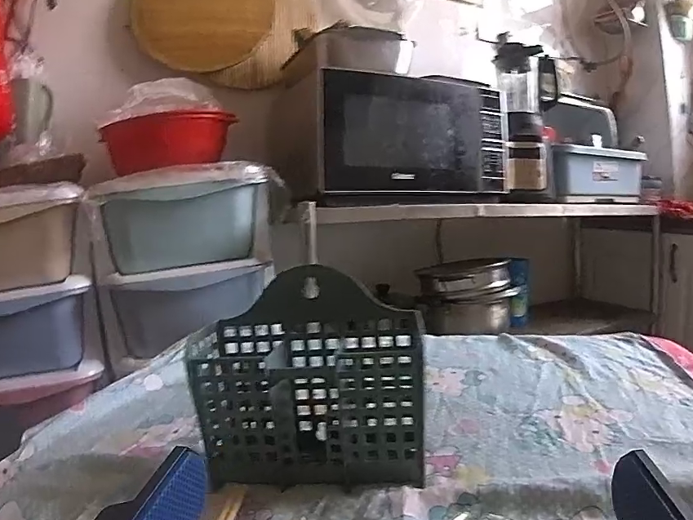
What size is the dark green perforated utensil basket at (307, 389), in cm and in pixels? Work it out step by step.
Real span ≈ 17.6 cm
Opposite edges: (304, 265), (304, 483)
Apparent span = 483 - 265 = 218 px
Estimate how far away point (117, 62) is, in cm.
96.0
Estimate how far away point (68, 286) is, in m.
0.75
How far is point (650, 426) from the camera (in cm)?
43.1
